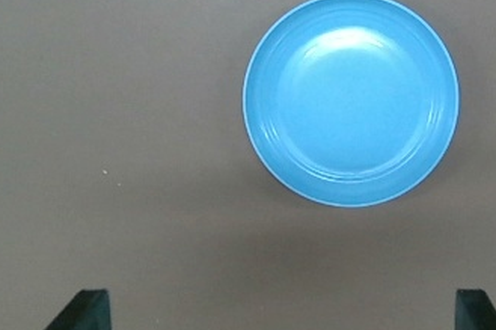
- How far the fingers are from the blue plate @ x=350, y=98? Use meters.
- That's about 0.392 meters.
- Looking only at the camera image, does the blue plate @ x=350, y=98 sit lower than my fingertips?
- No.
